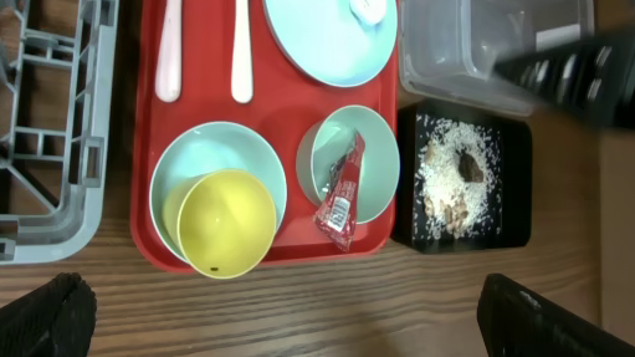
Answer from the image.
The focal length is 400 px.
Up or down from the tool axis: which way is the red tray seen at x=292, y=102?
down
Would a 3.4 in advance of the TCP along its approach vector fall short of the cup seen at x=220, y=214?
yes
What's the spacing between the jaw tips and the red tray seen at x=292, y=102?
33.6 cm
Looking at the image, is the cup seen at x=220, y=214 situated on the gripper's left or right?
left
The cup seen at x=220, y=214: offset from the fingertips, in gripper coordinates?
4.9 cm left, 10.1 cm down, 17.7 cm forward
